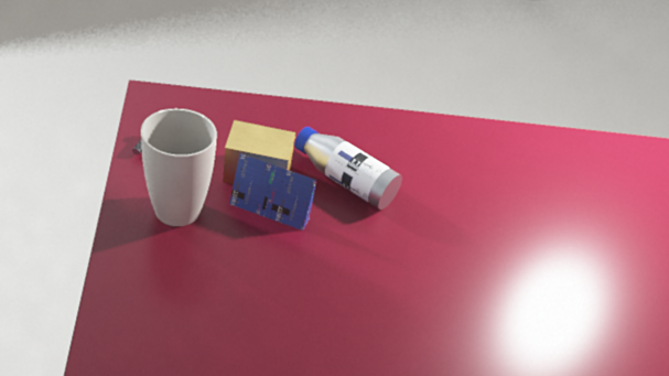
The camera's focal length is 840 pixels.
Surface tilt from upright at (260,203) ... 18 deg
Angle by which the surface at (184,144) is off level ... 85 deg
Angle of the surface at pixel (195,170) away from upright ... 2 deg
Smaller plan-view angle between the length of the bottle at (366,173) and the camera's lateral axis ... 37 deg
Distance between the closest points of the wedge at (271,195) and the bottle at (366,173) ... 6.0 centimetres
